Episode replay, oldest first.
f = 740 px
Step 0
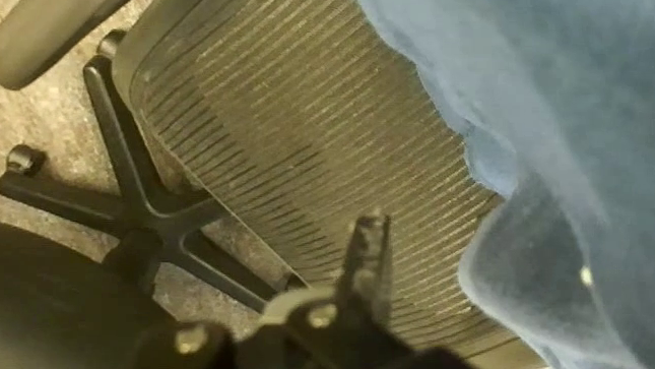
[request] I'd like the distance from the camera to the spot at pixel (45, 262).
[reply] Around 0.95 m.
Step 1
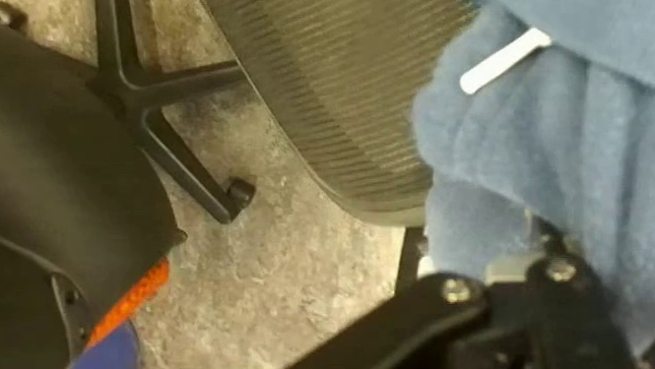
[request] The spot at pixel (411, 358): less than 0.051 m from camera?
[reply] No.
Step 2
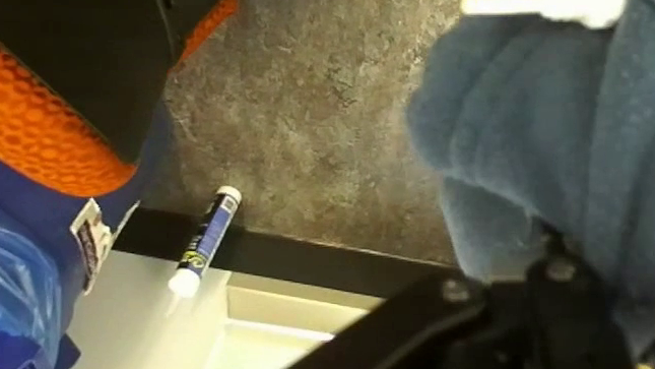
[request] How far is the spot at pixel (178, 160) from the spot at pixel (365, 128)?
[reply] Around 0.53 m.
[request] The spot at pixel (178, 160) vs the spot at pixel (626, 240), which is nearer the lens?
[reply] The spot at pixel (626, 240).
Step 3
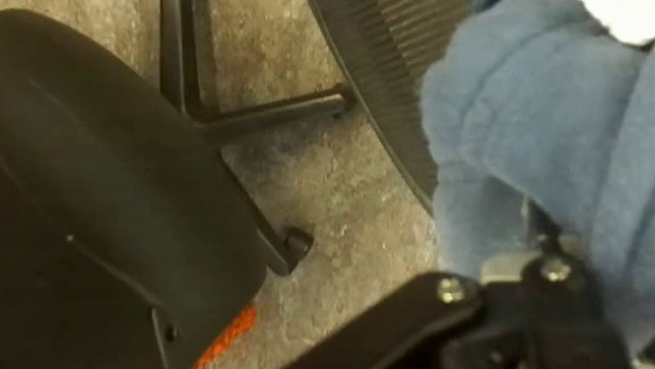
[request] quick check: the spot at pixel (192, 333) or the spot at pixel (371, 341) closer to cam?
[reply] The spot at pixel (371, 341).
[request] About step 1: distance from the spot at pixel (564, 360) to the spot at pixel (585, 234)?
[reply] Around 0.04 m.
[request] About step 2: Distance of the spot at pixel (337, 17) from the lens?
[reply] Around 1.62 m.
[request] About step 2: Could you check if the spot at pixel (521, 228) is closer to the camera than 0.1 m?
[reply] No.
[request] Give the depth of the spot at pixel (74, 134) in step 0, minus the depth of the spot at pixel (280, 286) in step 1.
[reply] -0.25 m.
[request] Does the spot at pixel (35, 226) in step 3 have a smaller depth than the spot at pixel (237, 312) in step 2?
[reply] Yes.
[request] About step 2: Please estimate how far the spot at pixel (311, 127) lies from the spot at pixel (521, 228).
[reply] Around 1.69 m.
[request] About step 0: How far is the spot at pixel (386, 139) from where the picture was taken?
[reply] Around 0.71 m.
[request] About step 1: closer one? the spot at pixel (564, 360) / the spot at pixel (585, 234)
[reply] The spot at pixel (564, 360).
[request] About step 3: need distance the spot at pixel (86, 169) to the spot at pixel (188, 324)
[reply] Around 0.19 m.
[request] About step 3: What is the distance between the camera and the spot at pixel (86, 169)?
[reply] Around 0.79 m.
